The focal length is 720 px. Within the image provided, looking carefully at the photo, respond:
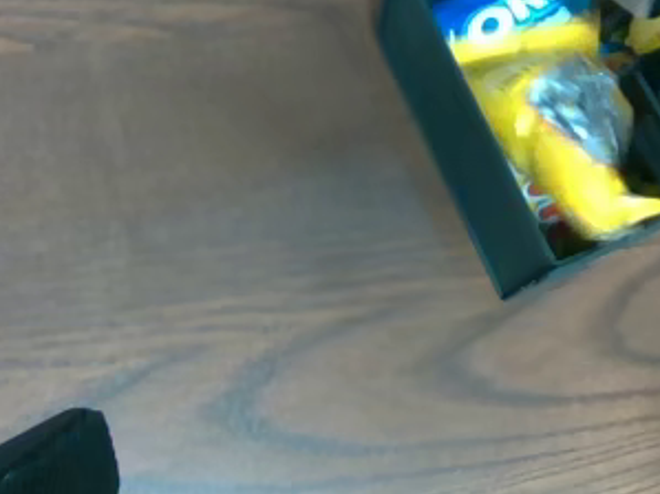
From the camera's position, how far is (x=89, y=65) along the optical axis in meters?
0.416

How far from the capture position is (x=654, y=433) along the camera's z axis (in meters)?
0.381

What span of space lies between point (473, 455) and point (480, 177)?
5.71 inches

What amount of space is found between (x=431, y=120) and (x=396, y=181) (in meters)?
0.041

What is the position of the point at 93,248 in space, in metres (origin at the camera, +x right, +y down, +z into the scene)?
(-0.120, 0.000, 0.392)

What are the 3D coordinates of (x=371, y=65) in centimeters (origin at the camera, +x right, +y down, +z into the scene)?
(2.6, -10.9, 42.4)

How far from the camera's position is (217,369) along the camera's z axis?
14.98 inches

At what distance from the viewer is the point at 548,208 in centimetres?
35.5

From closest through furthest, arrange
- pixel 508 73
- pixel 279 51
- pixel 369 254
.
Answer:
pixel 508 73 → pixel 369 254 → pixel 279 51

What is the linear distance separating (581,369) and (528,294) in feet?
0.165

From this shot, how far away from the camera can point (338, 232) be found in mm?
399

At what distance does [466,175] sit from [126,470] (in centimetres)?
22.3

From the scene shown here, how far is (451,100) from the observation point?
0.361 metres

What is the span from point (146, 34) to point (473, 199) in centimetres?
21.0

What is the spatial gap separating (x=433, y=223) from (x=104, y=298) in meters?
0.176

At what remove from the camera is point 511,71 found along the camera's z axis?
0.374m

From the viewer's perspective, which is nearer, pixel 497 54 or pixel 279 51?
pixel 497 54

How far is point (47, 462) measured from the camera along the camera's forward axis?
88 millimetres

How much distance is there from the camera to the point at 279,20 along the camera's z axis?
1.407 ft

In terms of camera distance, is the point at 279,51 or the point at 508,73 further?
the point at 279,51

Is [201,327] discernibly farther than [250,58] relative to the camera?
No

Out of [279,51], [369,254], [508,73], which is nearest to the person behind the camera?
[508,73]

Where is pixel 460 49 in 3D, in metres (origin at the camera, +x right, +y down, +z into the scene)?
(0.075, -0.113, 0.400)
